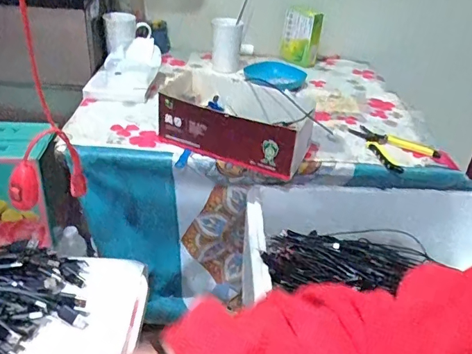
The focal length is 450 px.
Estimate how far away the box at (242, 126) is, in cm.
79.9
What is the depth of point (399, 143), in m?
0.863
